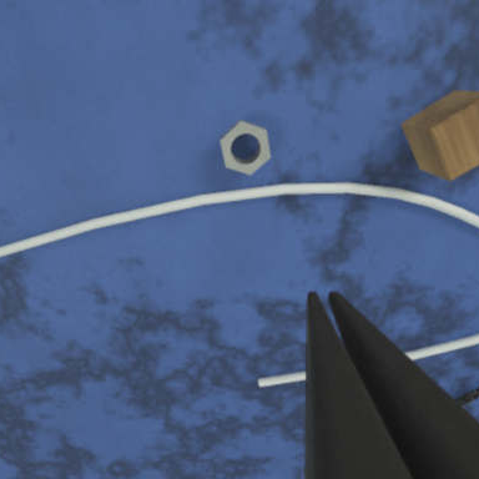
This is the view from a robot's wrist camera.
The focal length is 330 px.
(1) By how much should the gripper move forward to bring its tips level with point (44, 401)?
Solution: 98 mm
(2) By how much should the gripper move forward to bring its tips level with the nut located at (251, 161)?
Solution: 99 mm
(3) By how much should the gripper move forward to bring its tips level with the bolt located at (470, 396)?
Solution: 95 mm
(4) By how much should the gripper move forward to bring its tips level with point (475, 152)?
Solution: 79 mm
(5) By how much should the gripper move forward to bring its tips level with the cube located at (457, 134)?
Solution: 79 mm
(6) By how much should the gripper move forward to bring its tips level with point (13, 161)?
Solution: 106 mm
